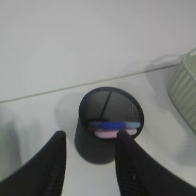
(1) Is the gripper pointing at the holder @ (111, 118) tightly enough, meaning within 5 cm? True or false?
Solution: false
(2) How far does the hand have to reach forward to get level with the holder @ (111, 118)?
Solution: 17.5 cm
